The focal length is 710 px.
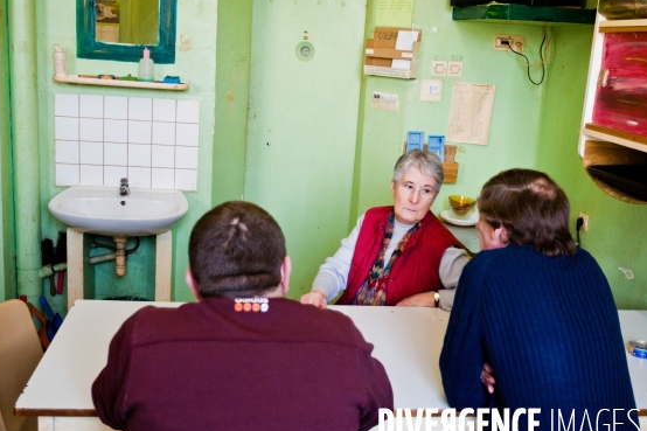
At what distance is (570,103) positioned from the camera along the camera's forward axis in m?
3.75

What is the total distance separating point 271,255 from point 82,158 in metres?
2.53

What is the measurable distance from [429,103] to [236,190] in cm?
128

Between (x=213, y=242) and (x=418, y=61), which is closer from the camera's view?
(x=213, y=242)

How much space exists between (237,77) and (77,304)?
80.4 inches

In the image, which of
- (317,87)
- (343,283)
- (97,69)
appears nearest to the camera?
(343,283)

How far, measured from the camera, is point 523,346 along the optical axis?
5.66ft

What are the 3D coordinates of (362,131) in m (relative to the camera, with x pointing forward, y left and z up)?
(4.33, -0.24, 0.51)

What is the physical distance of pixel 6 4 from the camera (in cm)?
337

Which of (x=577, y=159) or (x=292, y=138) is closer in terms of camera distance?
(x=577, y=159)

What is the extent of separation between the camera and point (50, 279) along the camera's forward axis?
3.78 m

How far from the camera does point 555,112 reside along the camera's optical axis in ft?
12.9

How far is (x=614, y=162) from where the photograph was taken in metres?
2.73

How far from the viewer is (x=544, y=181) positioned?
1.91 meters

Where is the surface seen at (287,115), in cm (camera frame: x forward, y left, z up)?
(437, 22, 62)

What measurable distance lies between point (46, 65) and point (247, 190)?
1424 mm

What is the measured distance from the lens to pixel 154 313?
4.64 ft

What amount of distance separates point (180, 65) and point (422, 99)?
4.60 feet

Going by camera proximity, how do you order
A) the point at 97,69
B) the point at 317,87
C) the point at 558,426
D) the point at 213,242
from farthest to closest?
the point at 317,87 > the point at 97,69 > the point at 558,426 > the point at 213,242

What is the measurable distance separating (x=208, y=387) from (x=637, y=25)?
75.1 inches

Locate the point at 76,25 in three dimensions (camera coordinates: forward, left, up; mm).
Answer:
(3529, 1227, 946)

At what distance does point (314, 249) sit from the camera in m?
4.58

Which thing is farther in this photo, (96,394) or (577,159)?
(577,159)
